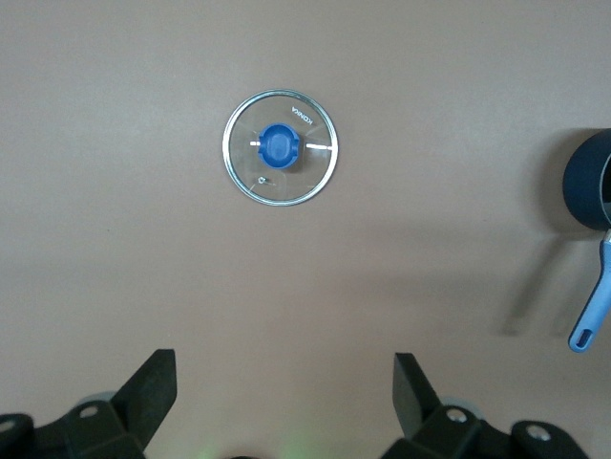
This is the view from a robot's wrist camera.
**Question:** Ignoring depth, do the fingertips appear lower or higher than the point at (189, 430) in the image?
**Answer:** higher

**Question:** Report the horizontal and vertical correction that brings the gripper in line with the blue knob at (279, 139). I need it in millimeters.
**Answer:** left 30 mm / up 160 mm

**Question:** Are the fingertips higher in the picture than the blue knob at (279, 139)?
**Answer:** no

